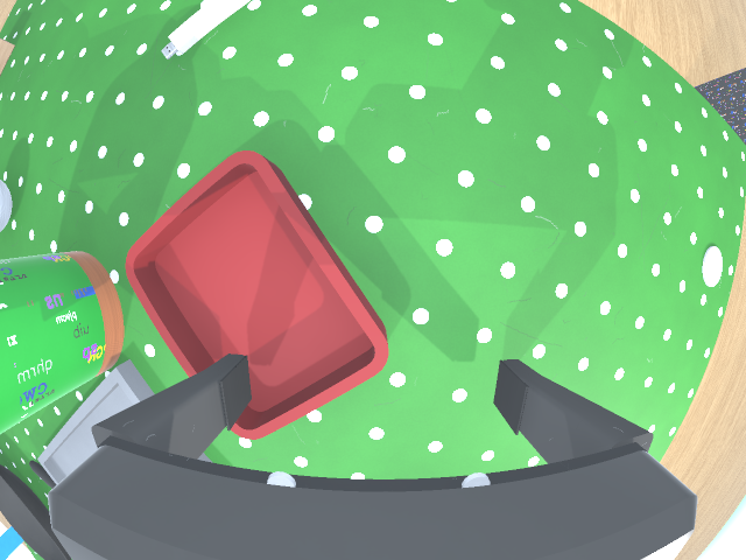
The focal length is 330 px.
How far forward, along the gripper's axis, is the coin from the tips of the jaws?
approximately 0.010 m
How far away from the viewer does the plug at <201, 25> sit?
approximately 0.108 m
fingertips to the tray at <257, 293>, forward component along the approach axis only?
approximately 0.011 m
How far forward until the jaws are level with the spot at pixel <412, 79>?
approximately 0.014 m
